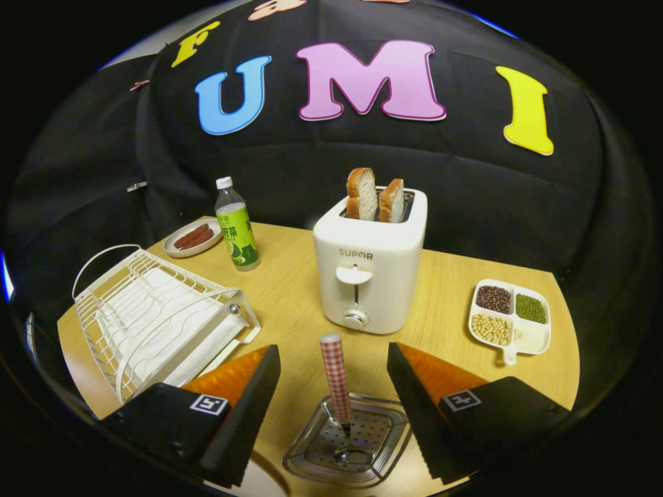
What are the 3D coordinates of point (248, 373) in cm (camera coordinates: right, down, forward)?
(-4.5, 7.5, 9.6)

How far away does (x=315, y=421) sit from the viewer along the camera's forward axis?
0.170 metres

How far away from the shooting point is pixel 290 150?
54.0 centimetres

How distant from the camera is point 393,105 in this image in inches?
15.38

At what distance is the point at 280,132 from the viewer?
517 mm

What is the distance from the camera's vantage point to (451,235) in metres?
0.521

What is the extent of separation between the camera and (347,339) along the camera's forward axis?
0.278 metres

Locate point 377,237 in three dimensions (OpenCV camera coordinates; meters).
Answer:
(0.044, -0.012, 0.214)

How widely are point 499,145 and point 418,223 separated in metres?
0.400

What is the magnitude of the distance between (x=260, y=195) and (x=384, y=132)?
41.4cm

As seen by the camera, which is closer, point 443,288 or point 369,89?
point 443,288

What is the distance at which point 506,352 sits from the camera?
19.6cm

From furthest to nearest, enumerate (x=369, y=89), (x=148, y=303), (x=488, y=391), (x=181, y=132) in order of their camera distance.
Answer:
(x=181, y=132)
(x=369, y=89)
(x=148, y=303)
(x=488, y=391)

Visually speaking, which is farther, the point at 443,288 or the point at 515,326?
the point at 443,288

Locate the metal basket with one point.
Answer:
(374, 433)

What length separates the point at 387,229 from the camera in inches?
8.81

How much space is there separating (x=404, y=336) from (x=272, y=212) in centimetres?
56.0

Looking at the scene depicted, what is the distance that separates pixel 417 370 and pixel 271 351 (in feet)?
0.293
